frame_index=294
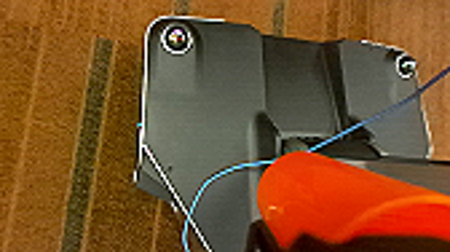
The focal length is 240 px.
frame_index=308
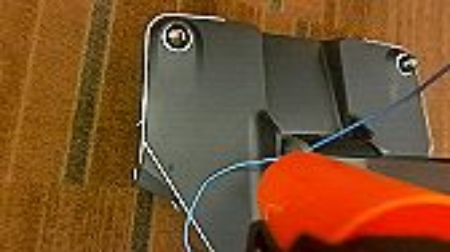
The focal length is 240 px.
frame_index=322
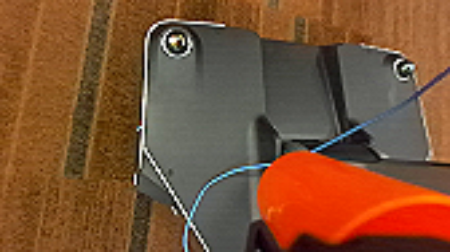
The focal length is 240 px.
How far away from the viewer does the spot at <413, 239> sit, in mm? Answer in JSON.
{"answer_mm": 96}
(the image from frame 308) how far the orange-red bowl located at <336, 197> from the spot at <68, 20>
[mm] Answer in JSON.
{"answer_mm": 789}
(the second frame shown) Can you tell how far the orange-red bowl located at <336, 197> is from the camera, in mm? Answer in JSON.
{"answer_mm": 119}
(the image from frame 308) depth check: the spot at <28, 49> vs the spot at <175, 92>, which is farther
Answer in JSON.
{"answer": "spot at <28, 49>"}
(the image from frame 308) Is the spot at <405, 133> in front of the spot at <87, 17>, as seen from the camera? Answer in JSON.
{"answer": true}
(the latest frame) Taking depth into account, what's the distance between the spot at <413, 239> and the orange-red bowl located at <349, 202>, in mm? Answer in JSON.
{"answer_mm": 26}
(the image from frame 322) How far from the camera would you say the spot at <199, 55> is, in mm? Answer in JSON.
{"answer_mm": 452}
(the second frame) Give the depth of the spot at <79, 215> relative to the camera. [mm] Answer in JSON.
{"answer_mm": 630}
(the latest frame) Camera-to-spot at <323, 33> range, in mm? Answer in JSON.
{"answer_mm": 884}
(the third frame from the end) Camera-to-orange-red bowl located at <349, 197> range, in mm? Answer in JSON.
{"answer_mm": 118}
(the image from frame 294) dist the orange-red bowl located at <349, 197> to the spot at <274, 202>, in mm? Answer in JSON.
{"answer_mm": 50}
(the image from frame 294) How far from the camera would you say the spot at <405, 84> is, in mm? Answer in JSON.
{"answer_mm": 573}
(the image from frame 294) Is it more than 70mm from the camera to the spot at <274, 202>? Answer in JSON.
{"answer": true}
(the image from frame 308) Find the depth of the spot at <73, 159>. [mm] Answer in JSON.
{"answer_mm": 635}
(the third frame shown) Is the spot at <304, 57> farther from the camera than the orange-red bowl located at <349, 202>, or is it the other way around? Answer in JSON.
{"answer": "spot at <304, 57>"}
